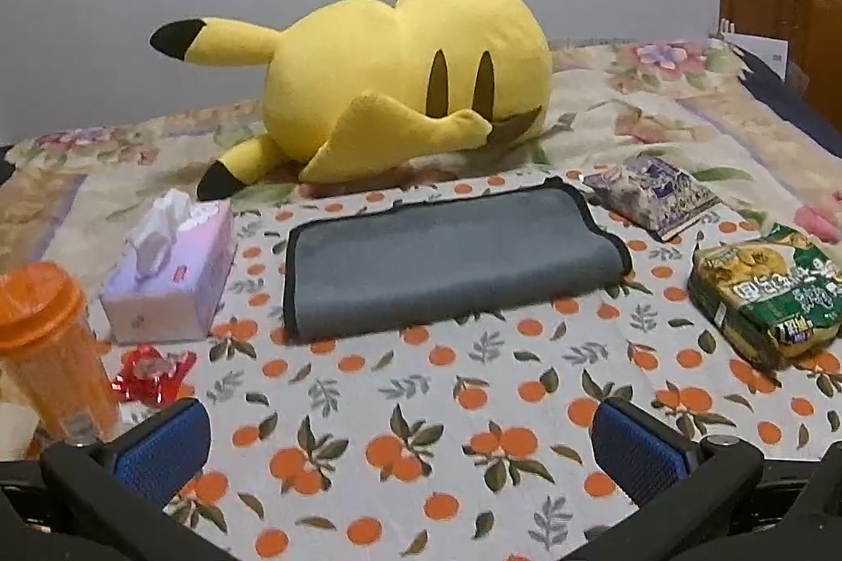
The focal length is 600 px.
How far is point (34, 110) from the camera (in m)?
1.662
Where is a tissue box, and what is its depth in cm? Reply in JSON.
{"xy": [172, 272], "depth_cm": 48.3}
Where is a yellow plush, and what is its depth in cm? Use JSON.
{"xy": [392, 72], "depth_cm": 70.9}
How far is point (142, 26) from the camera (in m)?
1.590
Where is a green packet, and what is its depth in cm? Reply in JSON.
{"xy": [780, 296], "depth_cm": 41.1}
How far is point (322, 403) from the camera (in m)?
0.425
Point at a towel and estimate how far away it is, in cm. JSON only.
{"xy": [448, 260], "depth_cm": 53.9}
